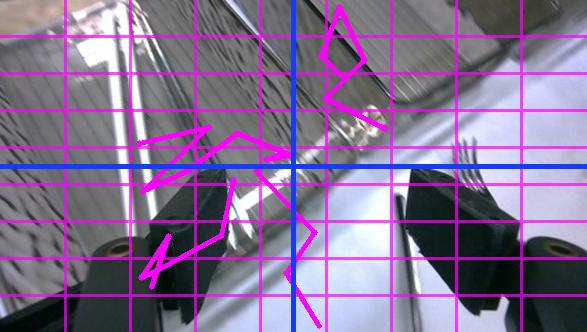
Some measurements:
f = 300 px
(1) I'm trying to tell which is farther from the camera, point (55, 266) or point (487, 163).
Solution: Point (487, 163).
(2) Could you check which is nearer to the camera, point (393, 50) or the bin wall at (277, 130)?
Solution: The bin wall at (277, 130).
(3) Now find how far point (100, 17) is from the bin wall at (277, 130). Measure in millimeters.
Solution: Roughly 188 mm.
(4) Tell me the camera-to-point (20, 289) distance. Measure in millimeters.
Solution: Roughly 166 mm.
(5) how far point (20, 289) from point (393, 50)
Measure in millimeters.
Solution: Roughly 318 mm.
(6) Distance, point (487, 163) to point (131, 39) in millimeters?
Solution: Roughly 311 mm.
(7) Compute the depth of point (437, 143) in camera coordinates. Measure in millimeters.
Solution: Roughly 243 mm.
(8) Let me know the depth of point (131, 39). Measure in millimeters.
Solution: Roughly 251 mm.
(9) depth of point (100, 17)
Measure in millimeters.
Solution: Roughly 258 mm.
